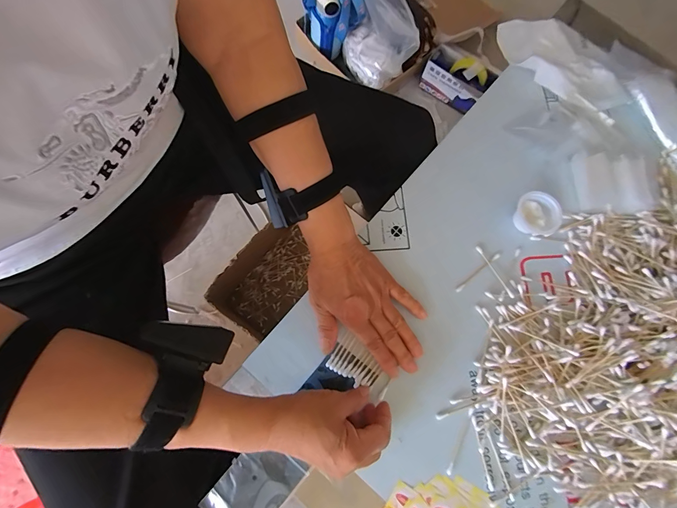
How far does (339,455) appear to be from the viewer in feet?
0.903

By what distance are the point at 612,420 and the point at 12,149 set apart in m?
0.535

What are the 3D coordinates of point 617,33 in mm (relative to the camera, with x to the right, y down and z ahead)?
(419, -331, 491)

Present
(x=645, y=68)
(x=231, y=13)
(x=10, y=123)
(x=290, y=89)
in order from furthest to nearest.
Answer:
(x=645, y=68)
(x=290, y=89)
(x=231, y=13)
(x=10, y=123)

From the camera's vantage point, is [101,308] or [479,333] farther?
[479,333]

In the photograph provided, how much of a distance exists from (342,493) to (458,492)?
0.401 feet

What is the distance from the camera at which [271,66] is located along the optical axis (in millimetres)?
273

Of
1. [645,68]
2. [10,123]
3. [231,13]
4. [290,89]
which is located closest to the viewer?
[10,123]

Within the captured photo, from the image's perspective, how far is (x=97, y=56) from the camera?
162 millimetres

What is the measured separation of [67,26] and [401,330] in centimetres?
34.6

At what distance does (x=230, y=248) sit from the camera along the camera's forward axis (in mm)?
845

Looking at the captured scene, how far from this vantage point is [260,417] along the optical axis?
0.874 feet

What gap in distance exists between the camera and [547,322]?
380mm

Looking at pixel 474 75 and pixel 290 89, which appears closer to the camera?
pixel 290 89

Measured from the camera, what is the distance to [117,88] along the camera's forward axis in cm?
17.8

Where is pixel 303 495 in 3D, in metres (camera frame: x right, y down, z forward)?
(-0.037, 0.249, 0.340)

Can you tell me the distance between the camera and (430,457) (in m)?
0.355

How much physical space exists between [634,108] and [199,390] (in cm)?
63.8

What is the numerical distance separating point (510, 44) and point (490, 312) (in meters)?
0.394

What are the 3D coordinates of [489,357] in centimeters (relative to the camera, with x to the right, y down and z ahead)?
(17.0, 11.6, 37.0)

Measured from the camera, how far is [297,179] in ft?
1.053

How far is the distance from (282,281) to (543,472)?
0.612 m
